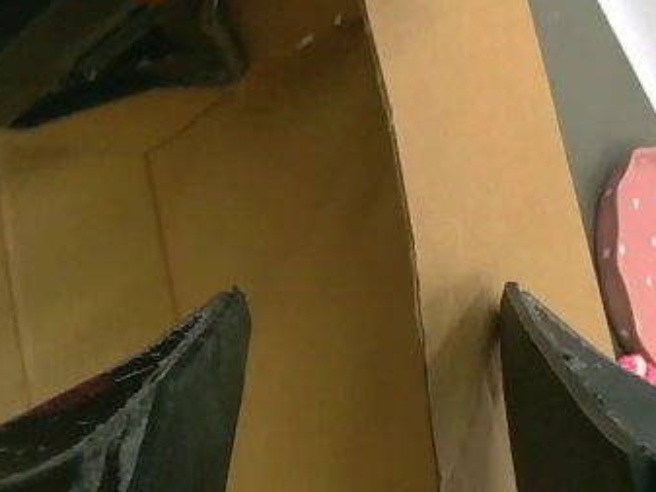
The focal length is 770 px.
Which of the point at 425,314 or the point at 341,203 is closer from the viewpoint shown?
the point at 425,314

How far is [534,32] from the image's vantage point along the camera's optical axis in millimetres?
176

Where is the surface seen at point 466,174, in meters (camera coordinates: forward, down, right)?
(0.150, -0.014, 0.028)

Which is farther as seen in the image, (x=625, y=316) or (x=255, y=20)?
(x=625, y=316)

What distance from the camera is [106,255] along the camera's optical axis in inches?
11.35

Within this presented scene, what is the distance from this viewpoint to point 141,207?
30.0cm

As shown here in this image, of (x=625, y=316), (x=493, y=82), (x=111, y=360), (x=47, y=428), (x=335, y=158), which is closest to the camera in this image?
(x=47, y=428)

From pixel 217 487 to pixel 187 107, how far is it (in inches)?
6.47

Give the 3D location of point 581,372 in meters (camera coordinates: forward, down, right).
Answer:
(0.102, 0.017, 0.034)

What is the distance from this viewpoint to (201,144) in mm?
277

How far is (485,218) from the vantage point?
0.152 metres

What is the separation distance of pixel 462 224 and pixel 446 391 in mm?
32

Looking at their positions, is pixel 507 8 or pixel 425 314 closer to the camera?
pixel 425 314

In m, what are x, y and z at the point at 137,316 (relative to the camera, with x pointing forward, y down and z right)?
(0.291, 0.026, -0.070)

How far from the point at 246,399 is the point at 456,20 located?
0.547 ft

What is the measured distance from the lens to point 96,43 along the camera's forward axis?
0.470 feet

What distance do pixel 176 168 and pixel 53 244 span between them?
50mm

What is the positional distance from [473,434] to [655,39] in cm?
58.0

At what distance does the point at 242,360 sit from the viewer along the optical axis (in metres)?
0.149

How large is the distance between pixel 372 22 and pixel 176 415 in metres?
0.080

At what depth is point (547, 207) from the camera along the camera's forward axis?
0.546 ft

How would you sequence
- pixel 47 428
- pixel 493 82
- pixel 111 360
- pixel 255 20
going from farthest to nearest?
pixel 111 360, pixel 255 20, pixel 493 82, pixel 47 428

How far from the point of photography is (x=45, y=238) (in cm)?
27.6
